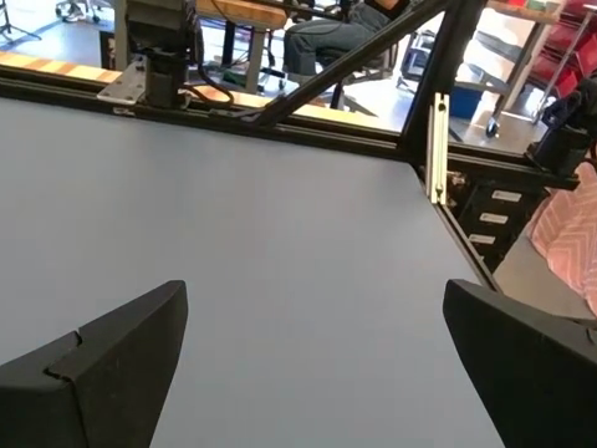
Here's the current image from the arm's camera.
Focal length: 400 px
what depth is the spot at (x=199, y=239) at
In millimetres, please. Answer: 379 mm
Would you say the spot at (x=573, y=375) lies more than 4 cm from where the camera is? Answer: Yes
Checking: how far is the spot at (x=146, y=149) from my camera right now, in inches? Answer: 19.4 in
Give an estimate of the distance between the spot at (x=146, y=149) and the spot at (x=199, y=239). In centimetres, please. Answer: 18.4 cm
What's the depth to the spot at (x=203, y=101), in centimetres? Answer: 58.8 cm
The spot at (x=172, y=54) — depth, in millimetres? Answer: 501 mm
